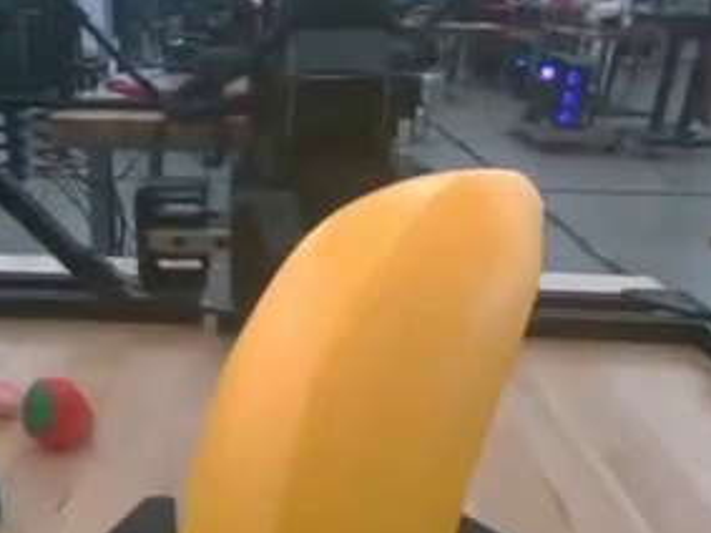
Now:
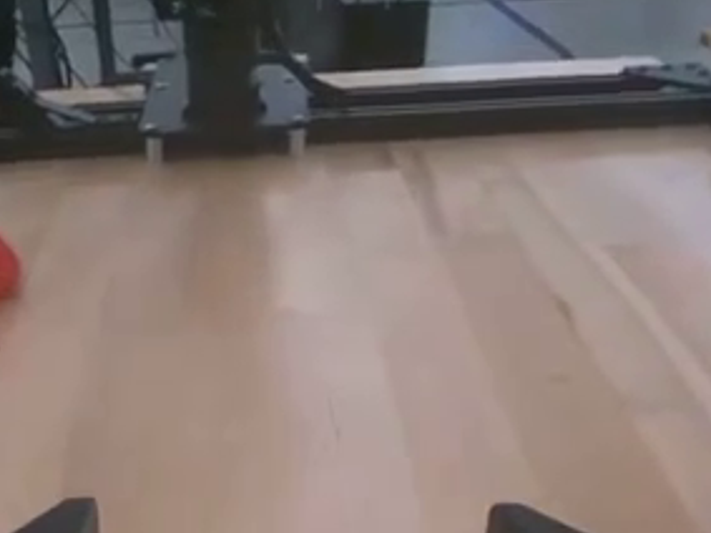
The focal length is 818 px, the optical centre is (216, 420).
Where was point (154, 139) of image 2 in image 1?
[211, 315]
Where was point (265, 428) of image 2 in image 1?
out of view
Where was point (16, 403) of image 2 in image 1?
out of view
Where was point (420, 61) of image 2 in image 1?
hidden
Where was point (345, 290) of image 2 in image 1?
hidden
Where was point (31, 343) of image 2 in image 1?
[100, 487]
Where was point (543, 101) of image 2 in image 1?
[552, 312]
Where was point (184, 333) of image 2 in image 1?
hidden
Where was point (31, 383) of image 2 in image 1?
[100, 523]
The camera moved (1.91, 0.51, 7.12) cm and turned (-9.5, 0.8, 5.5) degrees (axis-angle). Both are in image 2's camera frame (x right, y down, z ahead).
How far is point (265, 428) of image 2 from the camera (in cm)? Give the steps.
Same point in image 1: out of view, so can't triangulate
Depth ≈ 35.7 cm
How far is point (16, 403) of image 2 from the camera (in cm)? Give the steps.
Same point in image 1: out of view, so can't triangulate
Depth ≈ 38.1 cm
